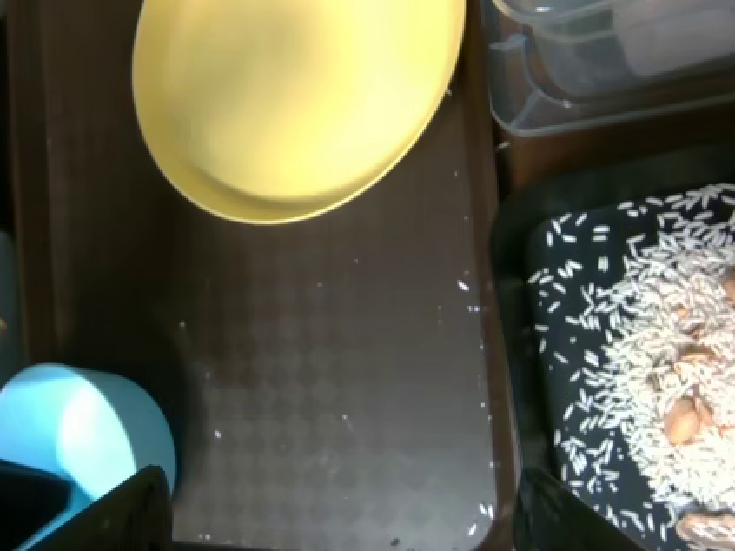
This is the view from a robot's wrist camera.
**Question:** Depth of the light blue bowl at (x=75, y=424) from the viewer?
**Answer:** The camera sees the light blue bowl at a depth of 0.353 metres.

**Question:** Does the brown tray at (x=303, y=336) lie on the left-hand or right-hand side of the gripper?
**Answer:** From the hand's current position, the brown tray is to the left.

**Question:** Is the round yellow plate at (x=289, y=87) inside 0.46 metres of the manipulator's finger tips? Reply YES or NO.
**Answer:** YES

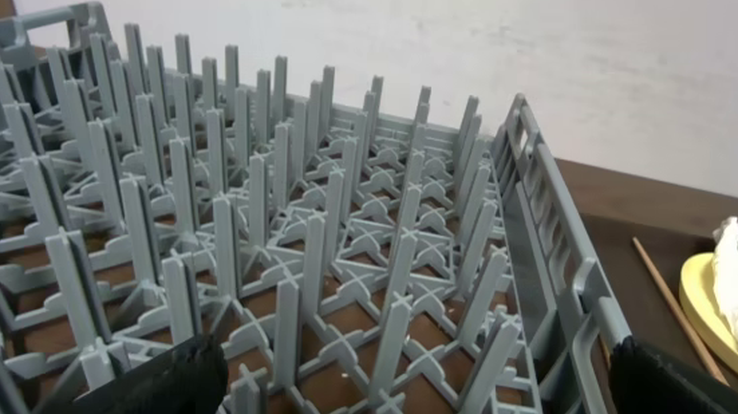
**Question:** Depth of the round yellow plate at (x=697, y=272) from the viewer?
**Answer:** The camera sees the round yellow plate at a depth of 0.414 metres.

**Question:** Does the round yellow plate lie on the left-hand or right-hand side of the gripper?
**Answer:** From the hand's current position, the round yellow plate is to the right.

